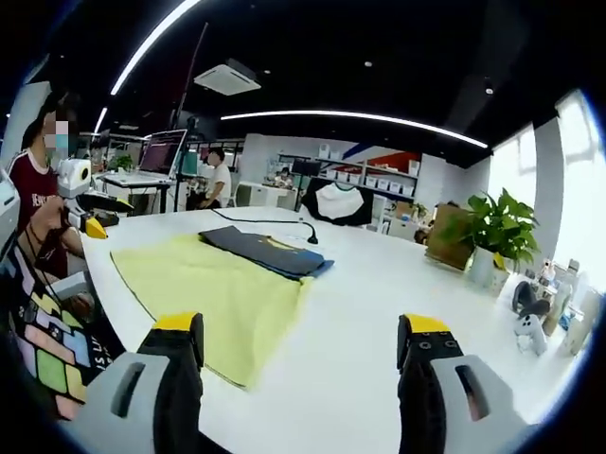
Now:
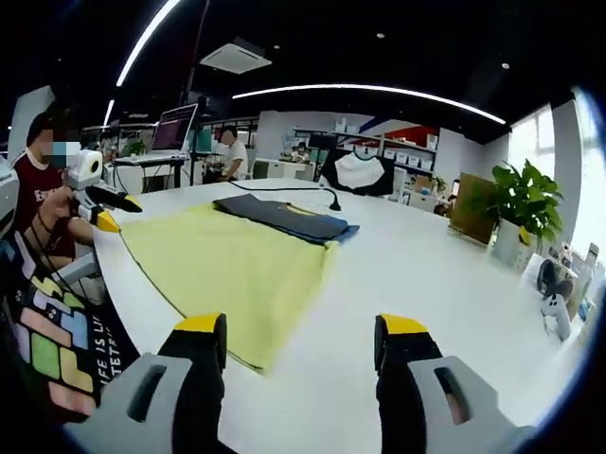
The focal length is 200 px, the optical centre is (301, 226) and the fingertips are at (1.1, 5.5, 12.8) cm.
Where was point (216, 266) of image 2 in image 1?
[202, 298]
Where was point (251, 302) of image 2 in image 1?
[233, 330]
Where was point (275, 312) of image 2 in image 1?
[254, 339]
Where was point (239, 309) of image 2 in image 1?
[221, 335]
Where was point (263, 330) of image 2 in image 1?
[244, 354]
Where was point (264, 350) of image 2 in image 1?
[246, 371]
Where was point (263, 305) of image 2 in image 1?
[243, 333]
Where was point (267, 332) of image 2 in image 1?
[248, 356]
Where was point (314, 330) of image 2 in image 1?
[289, 356]
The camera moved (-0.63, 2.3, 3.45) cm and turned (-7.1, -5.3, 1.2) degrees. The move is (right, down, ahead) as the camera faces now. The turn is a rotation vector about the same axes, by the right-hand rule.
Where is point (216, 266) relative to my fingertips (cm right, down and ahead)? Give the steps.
Match in image 1: (202, 298)
Lens distortion: too large to triangulate
Estimated depth ≈ 24.2 cm
Right of the camera ≈ -11.1 cm
Down from the camera ≈ 5.3 cm
Offset = (right, down, depth) - fingertips = (-11.1, 5.3, 24.2) - (1.1, 5.5, 12.8) = (-12.2, -0.2, 11.4) cm
Between the fingers? no
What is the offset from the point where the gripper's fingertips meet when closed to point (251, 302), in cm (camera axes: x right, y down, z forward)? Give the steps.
Match in image 1: (233, 330)
Lens distortion: too large to triangulate
Estimated depth ≈ 19.2 cm
Right of the camera ≈ -5.2 cm
Down from the camera ≈ 7.9 cm
Offset = (right, down, depth) - fingertips = (-5.2, 7.9, 19.2) - (1.1, 5.5, 12.8) = (-6.3, 2.4, 6.4) cm
Between the fingers? no
